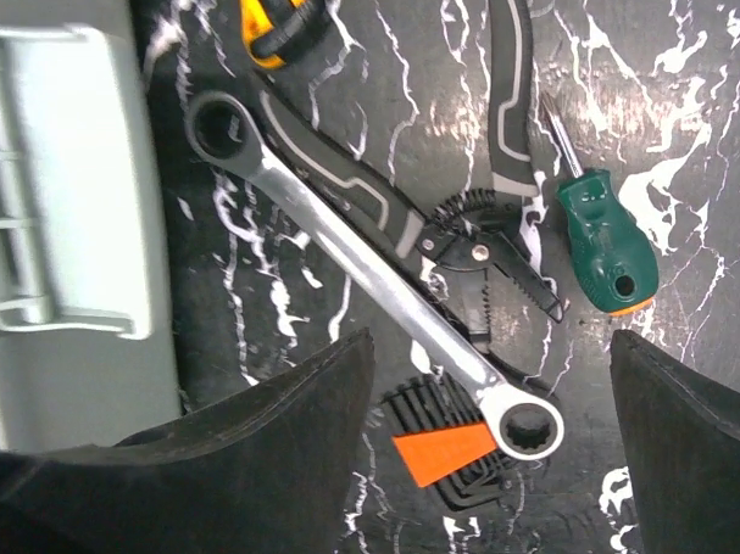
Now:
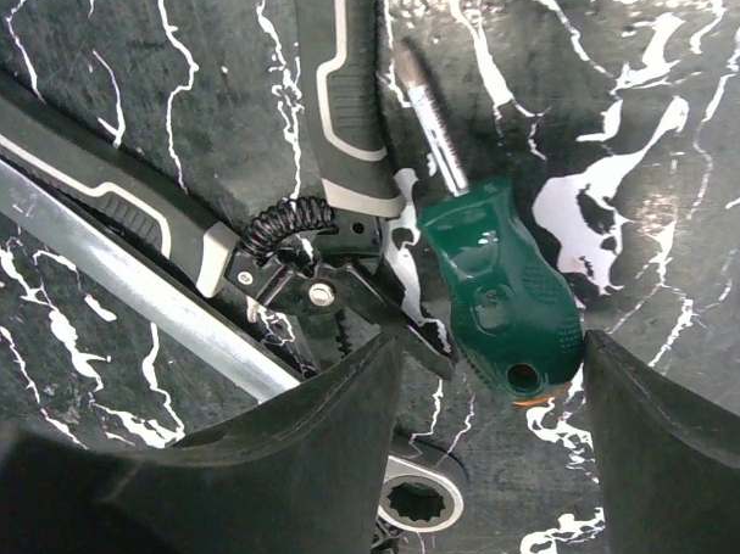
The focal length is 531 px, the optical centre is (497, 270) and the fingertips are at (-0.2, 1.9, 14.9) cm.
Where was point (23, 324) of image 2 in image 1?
[253, 293]
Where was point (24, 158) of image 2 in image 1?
[309, 163]
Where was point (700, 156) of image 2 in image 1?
[721, 159]
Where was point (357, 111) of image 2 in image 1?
[519, 131]
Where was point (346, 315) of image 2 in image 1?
[489, 277]
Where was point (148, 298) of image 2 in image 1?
[356, 263]
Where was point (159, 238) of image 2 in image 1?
[379, 215]
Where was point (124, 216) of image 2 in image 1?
[361, 200]
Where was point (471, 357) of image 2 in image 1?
[589, 275]
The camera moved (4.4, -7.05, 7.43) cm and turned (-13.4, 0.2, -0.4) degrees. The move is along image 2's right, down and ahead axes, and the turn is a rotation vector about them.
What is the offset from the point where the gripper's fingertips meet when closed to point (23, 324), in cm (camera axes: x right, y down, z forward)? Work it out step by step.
Match in image 1: (253, 293)
Lens distortion: small
Without the rotation = (253, 293) rotated by (13.4, -0.2, 0.4) degrees = (247, 166)
Parallax in x = 247 - 23 = 224 px
Pixels from centre = 247 - 497 = -250 px
Depth = (focal length * move right - pixels from centre * move ahead) / parallax = (531 * 4.4 - (-250) * 7.43) / 224 = (2336.4 - (-1857.5)) / 224 = 4193.9 / 224 = 18.7 cm
Right of the camera: about -16.9 cm
Down from the camera: about 1.9 cm
From the fingertips = (right, down, depth) - fingertips = (-16.9, 1.9, 18.7) - (-0.2, 1.9, 14.9) = (-16.7, 0.0, 3.8) cm
Would the fingertips close on that exact spot? no
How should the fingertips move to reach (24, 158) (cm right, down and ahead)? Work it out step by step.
Match in image 1: (309, 163)
Lens distortion: small
Without the rotation = (309, 163) rotated by (13.4, -0.2, 0.4) degrees = (293, 23)
Parallax in x = 293 - 24 = 269 px
Pixels from centre = 293 - 497 = -204 px
Depth = (focal length * move right - pixels from centre * move ahead) / parallax = (531 * 4.4 - (-204) * 7.43) / 269 = (2336.4 - (-1515.72)) / 269 = 3852.12 / 269 = 14.3 cm
Right of the camera: about -12.9 cm
Down from the camera: about -3.1 cm
From the fingertips = (right, down, depth) - fingertips = (-12.9, -3.1, 14.3) - (-0.2, 1.9, 14.9) = (-12.7, -5.0, -0.6) cm
Would the fingertips close on that exact spot? no
